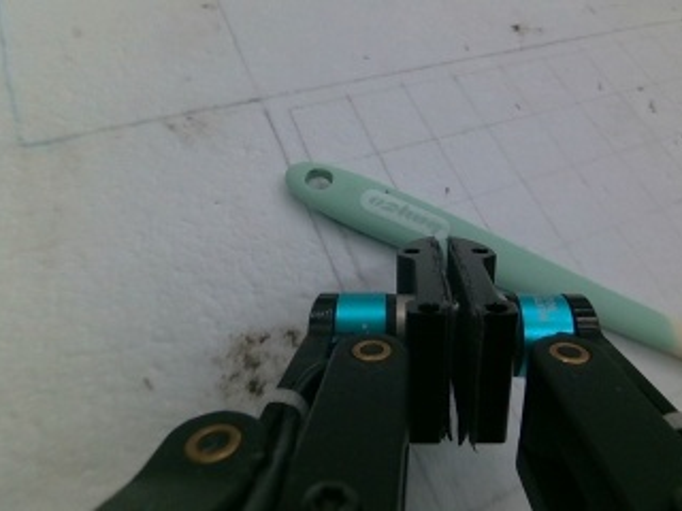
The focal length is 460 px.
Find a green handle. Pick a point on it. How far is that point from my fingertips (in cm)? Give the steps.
Where the fingertips would meet: at (435, 285), depth ~ 11.4 cm
Green handle: at (371, 207), depth ~ 12.6 cm
Forward = object depth - fingertip depth = 12.6 - 11.4 = 1.2 cm
Right of the fingertips ~ -1.6 cm
Down from the fingertips ~ -2.0 cm
Distance = sqrt(forward**2 + right**2 + down**2) = sqrt(1.2**2 + (-1.6)**2 + (-2.0)**2) = 2.8 cm
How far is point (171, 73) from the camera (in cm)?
14.4
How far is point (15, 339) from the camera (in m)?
0.101
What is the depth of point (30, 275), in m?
0.108
